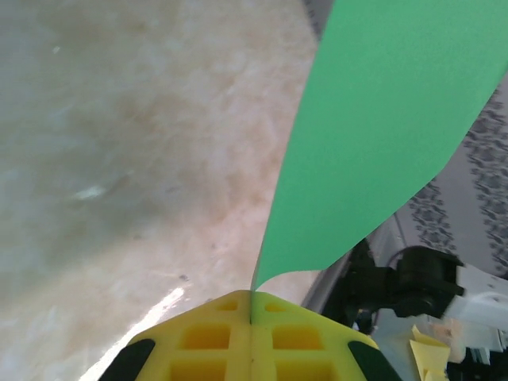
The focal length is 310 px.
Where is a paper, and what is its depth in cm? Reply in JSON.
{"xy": [431, 353], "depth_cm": 68.1}
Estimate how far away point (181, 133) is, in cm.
30.1
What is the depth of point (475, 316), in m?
0.40
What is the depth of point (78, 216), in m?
0.22
